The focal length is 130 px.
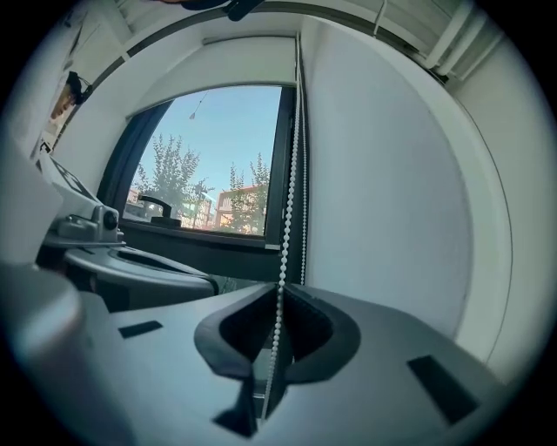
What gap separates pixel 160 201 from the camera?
0.30m

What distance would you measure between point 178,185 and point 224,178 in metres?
0.16

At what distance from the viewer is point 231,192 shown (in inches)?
13.70

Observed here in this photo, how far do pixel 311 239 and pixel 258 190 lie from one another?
199mm

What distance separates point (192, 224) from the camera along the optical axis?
1.103 ft

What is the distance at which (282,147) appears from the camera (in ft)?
1.02

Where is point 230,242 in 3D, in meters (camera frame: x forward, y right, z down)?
(0.272, -0.106, 0.045)

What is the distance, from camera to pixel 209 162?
1.160ft

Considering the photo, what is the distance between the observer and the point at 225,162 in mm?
355

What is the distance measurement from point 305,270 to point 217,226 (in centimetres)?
25.2

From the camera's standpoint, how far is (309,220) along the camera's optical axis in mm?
244

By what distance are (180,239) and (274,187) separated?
25.9 cm

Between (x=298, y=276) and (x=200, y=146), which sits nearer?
(x=298, y=276)

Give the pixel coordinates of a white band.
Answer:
(244, 56)

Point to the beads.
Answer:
(292, 177)

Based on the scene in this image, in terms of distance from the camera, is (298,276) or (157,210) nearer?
(298,276)

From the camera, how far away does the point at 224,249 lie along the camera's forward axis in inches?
11.02

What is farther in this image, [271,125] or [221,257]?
[271,125]

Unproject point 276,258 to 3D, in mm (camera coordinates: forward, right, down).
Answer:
(283, -6, 81)
